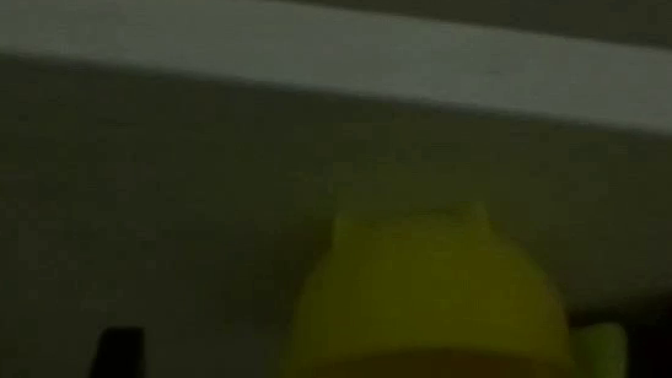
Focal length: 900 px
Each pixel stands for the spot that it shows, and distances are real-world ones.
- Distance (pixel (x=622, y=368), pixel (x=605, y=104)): 7.3 centimeters
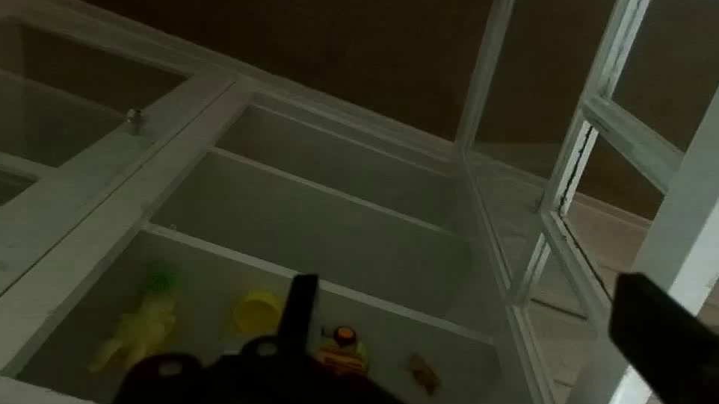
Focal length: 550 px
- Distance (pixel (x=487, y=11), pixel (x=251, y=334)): 88.5 centimeters
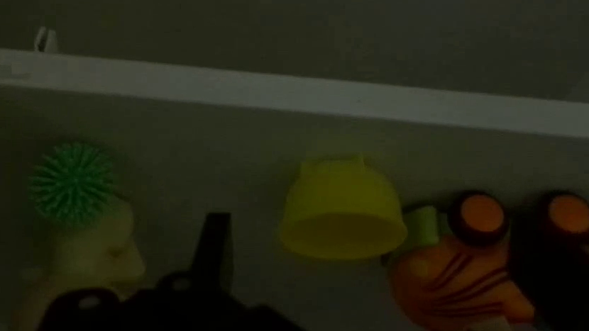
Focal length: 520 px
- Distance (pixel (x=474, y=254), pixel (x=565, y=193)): 5.8 centimeters
